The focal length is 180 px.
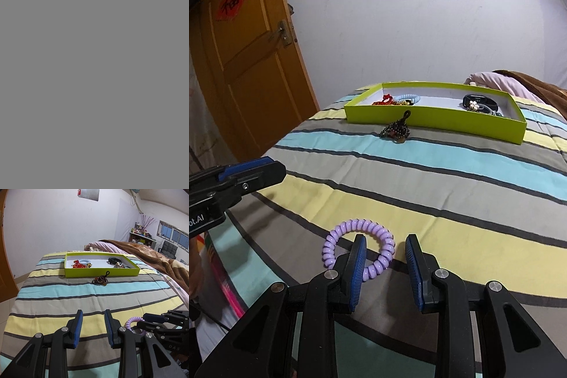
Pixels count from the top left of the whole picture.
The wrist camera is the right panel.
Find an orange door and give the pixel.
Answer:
[249,64]

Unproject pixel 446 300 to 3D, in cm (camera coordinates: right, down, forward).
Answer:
(2.7, 4.4, 5.8)

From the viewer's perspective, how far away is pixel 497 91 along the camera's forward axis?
0.817 feet

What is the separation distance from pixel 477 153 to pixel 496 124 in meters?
0.054

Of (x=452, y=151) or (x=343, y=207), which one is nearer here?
(x=343, y=207)

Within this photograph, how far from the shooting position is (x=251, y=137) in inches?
45.52

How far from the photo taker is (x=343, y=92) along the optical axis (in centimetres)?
123.6

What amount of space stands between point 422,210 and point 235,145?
70.17 inches

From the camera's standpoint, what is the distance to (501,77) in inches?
17.82

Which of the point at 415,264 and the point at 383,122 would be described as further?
the point at 383,122

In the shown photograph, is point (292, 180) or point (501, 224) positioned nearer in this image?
point (501, 224)

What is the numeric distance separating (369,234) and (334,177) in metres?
0.088

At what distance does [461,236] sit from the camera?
11.8cm

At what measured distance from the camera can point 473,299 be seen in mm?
60

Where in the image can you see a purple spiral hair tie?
(338, 232)

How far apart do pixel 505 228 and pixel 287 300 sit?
15.1 centimetres

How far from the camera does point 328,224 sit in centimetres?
15.1

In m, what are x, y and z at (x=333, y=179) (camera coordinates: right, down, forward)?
(-0.049, -0.011, 0.193)

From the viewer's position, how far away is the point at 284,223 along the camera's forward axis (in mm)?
160
